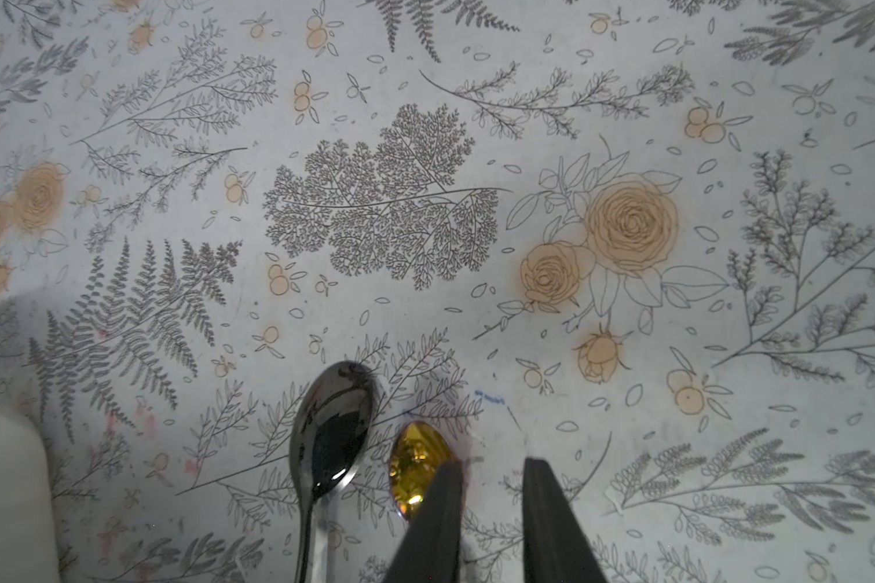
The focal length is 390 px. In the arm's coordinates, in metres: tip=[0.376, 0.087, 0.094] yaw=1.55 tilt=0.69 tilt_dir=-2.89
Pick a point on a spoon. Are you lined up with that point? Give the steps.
Spoon: pixel (336, 408)
Going straight down, the gripper lands at: (532, 422)
Gap right in the picture ≈ -0.087 m
Gap up in the picture ≈ 0.003 m
Picture right, in the arm's axes = (cos(yaw), sin(yaw)) = (cos(1.55), sin(1.55)) = (0.021, 1.000)
Picture up, in the arm's axes = (-sin(yaw), cos(yaw)) = (-1.000, 0.021)
Move = gap right × picture right + gap up × picture up = -0.087 × (0.021, 1.000) + 0.003 × (-1.000, 0.021) = (-0.005, -0.087) m
New position = tip + move = (0.376, 0.087) + (-0.005, -0.087) = (0.371, 0.000) m
Length of the move = √((-0.005)² + (-0.087)²) = 0.087 m
Lined up (within 0.02 m)? 0.087 ≥ 0.02, so no
